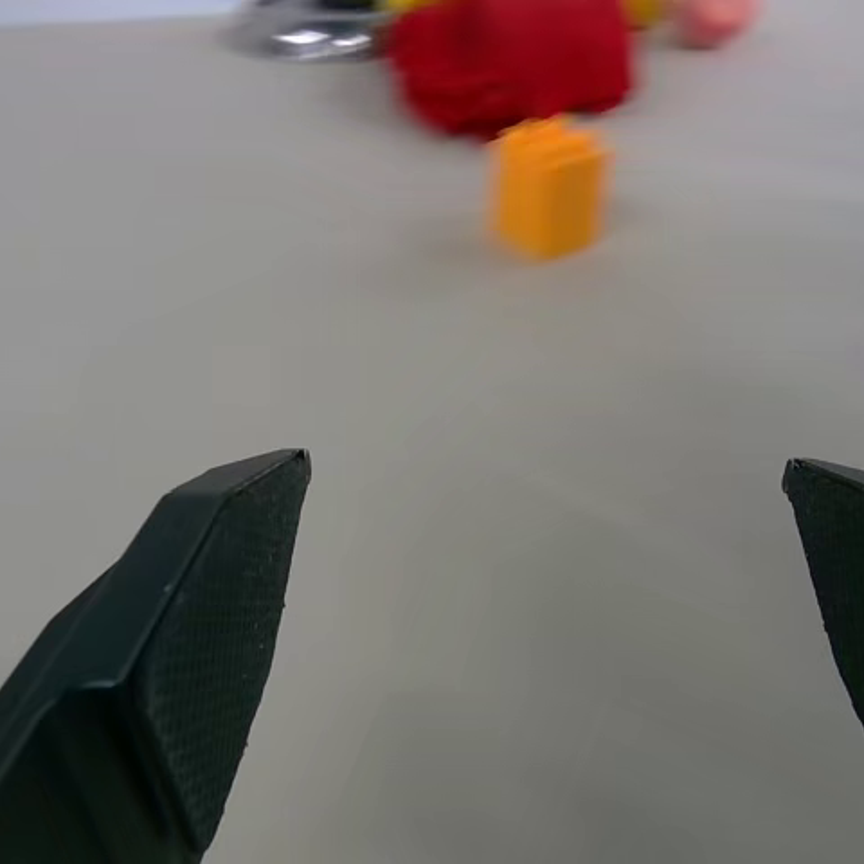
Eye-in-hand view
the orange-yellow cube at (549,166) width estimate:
4 cm
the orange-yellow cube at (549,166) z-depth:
25 cm
